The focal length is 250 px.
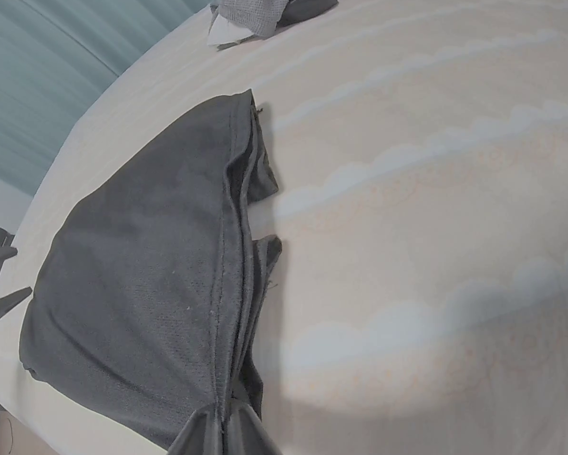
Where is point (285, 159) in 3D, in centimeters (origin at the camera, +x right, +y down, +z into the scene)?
(0.2, -4.2, 15.6)

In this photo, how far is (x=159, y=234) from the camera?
0.487ft

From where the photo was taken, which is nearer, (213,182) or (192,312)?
(192,312)

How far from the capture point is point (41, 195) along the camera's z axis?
0.62 m

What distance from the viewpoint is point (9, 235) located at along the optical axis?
53.48 inches

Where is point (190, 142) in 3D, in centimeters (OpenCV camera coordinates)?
(-6.7, -6.6, 17.6)

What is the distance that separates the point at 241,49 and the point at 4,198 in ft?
8.90

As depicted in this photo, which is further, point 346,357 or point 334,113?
point 334,113

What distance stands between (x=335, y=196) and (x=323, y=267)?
0.04m

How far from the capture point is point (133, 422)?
9.1 centimetres

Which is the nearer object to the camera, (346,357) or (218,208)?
(346,357)

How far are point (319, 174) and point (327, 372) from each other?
99mm

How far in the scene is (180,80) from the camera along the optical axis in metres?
0.35

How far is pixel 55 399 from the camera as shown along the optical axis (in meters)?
0.13

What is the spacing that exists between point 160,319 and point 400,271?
11.9cm

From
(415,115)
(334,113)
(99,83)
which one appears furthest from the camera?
(99,83)

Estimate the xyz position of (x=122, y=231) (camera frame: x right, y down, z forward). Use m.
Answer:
(-0.124, -0.001, 0.166)

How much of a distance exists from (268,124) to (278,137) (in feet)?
0.07

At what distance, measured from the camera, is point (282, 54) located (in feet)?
0.79

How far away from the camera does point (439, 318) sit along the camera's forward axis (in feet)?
0.27

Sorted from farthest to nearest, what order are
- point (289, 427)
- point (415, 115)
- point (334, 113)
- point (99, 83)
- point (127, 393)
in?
1. point (99, 83)
2. point (334, 113)
3. point (415, 115)
4. point (127, 393)
5. point (289, 427)

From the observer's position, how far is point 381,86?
160 mm

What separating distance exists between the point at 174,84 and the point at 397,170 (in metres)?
0.38
